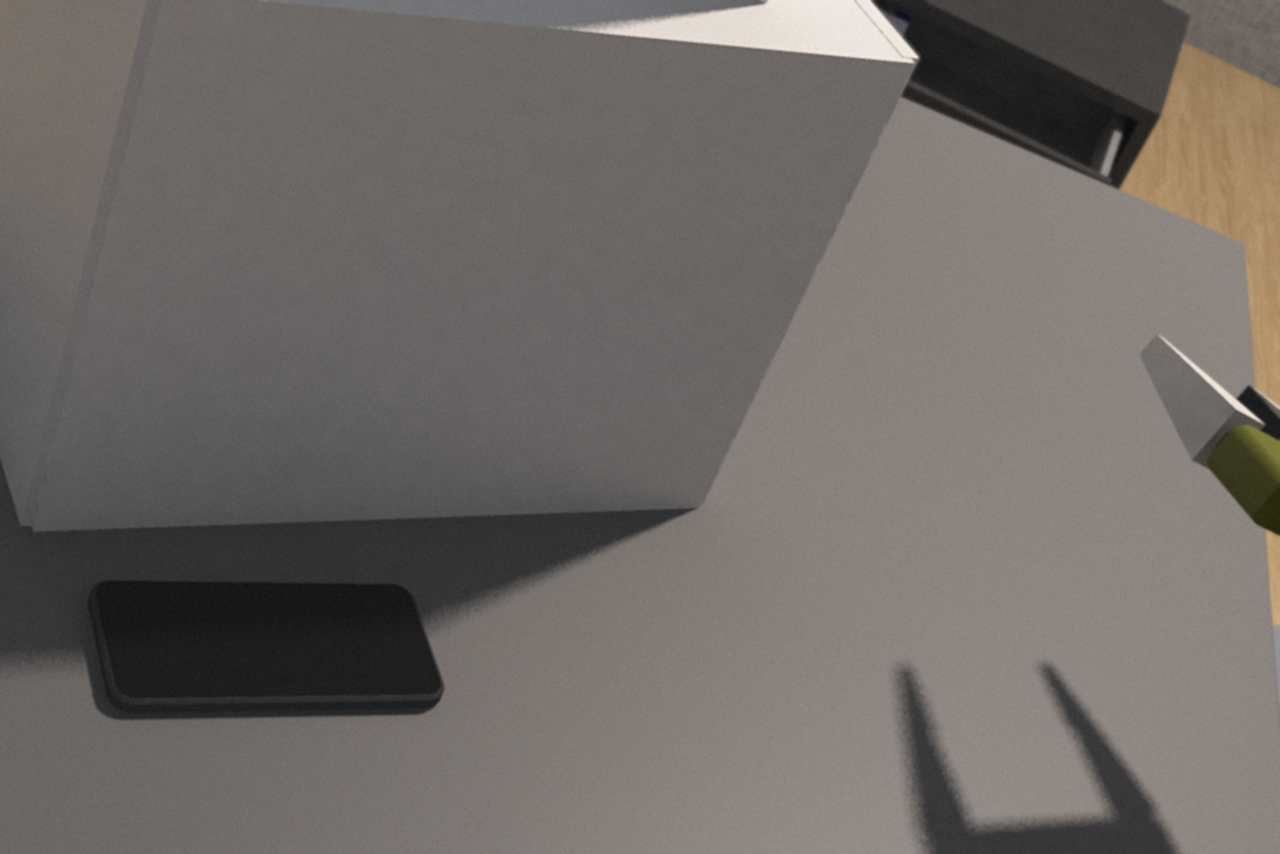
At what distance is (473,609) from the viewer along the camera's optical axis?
99.2 cm

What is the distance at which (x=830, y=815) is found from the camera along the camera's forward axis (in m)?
0.97

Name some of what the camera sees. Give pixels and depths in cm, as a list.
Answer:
- phone [261, 646]: 91.6 cm

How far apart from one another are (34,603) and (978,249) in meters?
0.73

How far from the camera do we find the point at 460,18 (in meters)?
0.84

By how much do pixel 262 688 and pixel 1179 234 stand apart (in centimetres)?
88.0

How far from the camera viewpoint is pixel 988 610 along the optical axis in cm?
112.6

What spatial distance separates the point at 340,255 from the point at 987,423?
1.629 feet

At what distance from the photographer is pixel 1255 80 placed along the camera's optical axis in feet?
13.96

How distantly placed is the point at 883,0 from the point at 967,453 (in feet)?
4.46

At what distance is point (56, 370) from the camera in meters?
0.89

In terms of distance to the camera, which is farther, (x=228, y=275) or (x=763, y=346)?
(x=763, y=346)

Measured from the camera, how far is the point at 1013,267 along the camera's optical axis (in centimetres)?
142.4

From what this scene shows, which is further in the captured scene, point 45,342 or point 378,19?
point 45,342

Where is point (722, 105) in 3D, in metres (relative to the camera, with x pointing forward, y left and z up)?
(0.926, -0.035, 0.137)

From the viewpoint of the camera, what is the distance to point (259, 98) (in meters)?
0.83

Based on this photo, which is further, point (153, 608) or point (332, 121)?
point (153, 608)

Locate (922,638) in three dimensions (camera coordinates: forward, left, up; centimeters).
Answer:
(108.9, -14.1, -10.6)
